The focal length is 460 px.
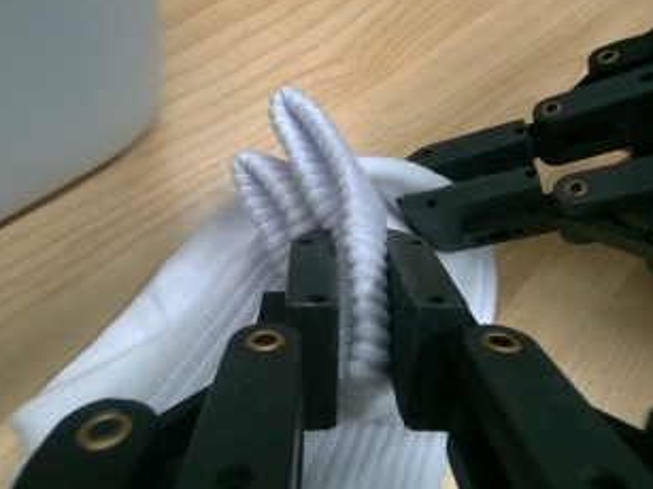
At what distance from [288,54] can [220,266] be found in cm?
14.4

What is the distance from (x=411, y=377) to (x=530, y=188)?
10.6 cm

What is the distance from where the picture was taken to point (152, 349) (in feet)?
0.553

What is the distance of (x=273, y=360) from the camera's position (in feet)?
0.222

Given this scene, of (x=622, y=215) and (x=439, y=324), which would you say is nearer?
(x=439, y=324)

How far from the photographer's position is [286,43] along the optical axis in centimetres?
26.7

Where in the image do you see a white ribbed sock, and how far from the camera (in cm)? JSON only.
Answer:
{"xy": [181, 315], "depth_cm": 17.5}

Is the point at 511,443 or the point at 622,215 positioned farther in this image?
the point at 622,215

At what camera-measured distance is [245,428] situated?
0.179 ft

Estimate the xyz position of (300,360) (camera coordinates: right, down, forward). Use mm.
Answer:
(-4, 17, 68)

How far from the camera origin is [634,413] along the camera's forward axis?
22.9 centimetres

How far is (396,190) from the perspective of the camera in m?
0.185

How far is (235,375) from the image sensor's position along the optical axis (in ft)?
0.211

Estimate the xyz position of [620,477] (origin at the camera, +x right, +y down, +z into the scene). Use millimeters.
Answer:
(30, 24, 49)

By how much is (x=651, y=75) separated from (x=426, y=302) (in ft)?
0.479

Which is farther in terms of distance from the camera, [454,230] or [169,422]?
[454,230]

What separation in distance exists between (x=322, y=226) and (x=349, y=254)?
0.031 metres

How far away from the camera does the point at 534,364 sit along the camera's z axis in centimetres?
6.8
